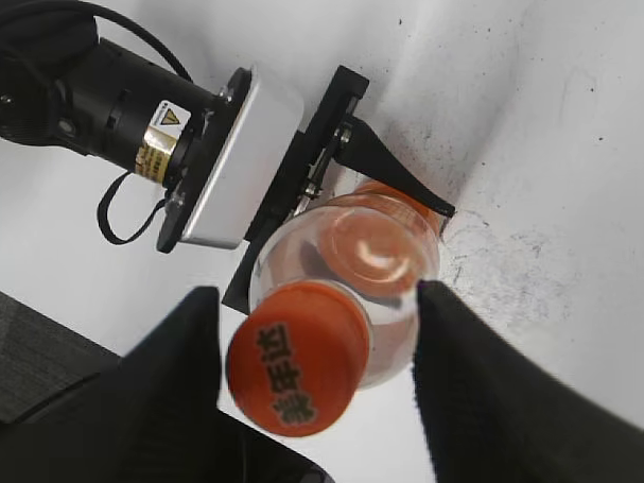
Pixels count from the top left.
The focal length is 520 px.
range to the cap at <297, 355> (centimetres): 9.9
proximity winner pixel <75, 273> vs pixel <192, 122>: pixel <192, 122>
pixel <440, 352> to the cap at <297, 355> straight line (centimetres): 2.7
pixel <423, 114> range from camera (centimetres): 31.6
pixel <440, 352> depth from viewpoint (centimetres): 9.8
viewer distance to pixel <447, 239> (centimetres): 32.7
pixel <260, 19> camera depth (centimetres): 33.0
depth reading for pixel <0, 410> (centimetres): 142.8
